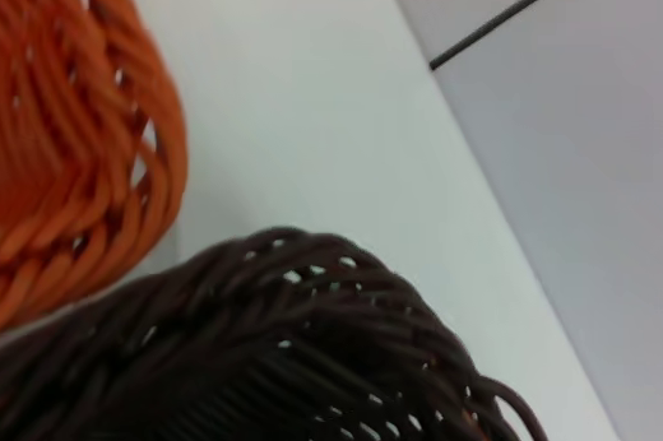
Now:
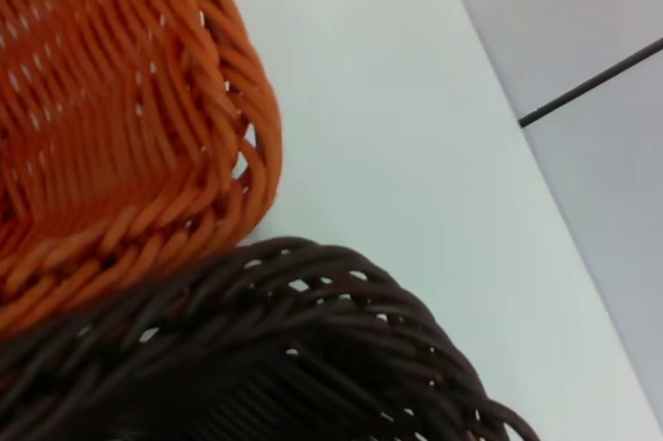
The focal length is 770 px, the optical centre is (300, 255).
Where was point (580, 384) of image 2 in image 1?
[501, 336]
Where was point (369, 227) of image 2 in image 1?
[272, 179]
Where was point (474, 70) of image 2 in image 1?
[381, 11]
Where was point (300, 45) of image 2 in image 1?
out of view
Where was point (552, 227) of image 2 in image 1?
[468, 175]
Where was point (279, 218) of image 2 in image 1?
hidden
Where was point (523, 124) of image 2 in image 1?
[433, 66]
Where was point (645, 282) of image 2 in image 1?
[563, 227]
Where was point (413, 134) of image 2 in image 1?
[317, 78]
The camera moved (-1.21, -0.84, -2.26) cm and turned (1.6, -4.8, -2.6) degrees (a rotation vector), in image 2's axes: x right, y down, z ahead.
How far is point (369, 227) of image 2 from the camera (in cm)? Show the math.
In image 1: (272, 179)
Lens distortion: small
Corrected for the turn = (272, 179) rotated by (-1.6, 4.8, 2.6) degrees = (340, 201)
Shift in x = 340 - 369 = -29 px
Pixels from centre = 340 - 300 = 40 px
Depth = (focal length · move right - pixels from centre · move ahead) / shift = (770 · (-1.21) - 40 · (-2.26)) / (-29) = (-931.7 - (-90.4)) / (-29) = -841.3 / (-29) = 29.0 cm
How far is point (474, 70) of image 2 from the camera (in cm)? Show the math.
In image 1: (381, 11)
Lens distortion: small
Corrected for the turn = (381, 11) rotated by (-1.6, 4.8, 2.6) degrees = (457, 37)
Shift in y = 37 - 70 = -33 px
Pixels from centre = 37 - 255 = -218 px
Depth = (focal length · move down - pixels from centre · move ahead) / shift = (770 · (-0.84) - (-218) · (-2.26)) / (-33) = (-646.8 - 492.68) / (-33) = -1139.48 / (-33) = 34.5 cm
